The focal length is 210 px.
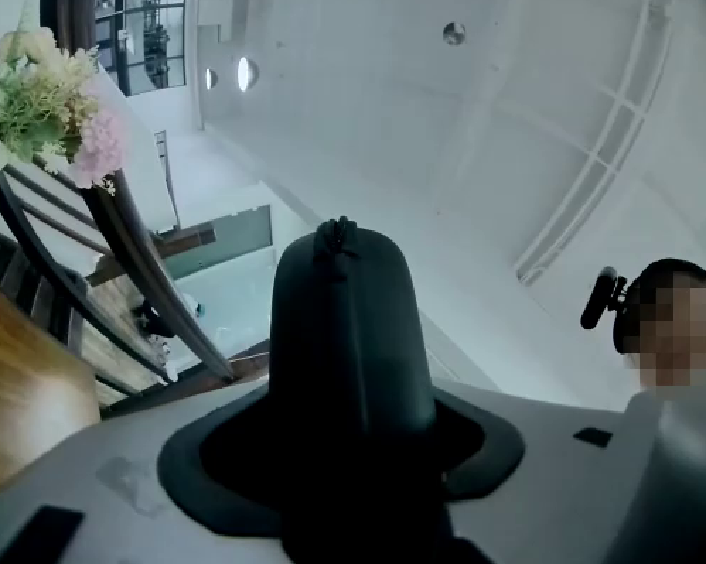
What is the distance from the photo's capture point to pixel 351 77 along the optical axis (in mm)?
2294

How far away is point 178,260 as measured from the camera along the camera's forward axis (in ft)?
8.397

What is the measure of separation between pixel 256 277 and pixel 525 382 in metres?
3.796

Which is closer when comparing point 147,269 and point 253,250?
point 147,269

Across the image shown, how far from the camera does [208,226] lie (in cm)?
164.6

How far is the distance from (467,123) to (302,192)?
1881 mm

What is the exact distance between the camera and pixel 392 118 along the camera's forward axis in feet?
7.457

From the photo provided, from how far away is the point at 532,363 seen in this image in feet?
4.083

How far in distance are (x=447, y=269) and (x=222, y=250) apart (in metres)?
3.147

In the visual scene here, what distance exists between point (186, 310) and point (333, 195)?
197.8 cm

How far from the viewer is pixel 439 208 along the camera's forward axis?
2.403 m

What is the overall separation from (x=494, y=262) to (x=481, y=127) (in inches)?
53.48

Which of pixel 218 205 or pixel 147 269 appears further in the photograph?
pixel 218 205

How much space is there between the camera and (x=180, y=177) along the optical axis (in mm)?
2547

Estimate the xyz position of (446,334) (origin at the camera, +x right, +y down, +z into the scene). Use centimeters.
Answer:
(59.1, 33.3, 129.1)

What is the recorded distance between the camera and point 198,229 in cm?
159.9

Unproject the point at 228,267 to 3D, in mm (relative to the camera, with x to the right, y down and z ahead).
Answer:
(-2080, -226, 3247)

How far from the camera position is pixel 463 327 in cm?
135.9

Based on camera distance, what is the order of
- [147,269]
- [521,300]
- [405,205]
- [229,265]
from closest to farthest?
[147,269]
[521,300]
[405,205]
[229,265]

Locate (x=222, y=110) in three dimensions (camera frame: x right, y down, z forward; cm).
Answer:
(-308.3, -411.1, 373.3)

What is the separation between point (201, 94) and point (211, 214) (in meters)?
4.376

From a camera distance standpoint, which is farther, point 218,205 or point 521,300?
point 218,205

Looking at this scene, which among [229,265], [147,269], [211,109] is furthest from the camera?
[211,109]
